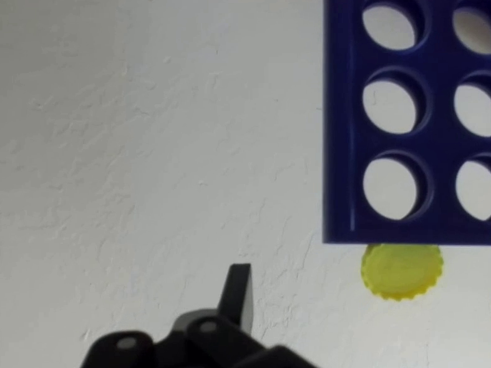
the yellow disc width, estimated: 3.1 centimetres
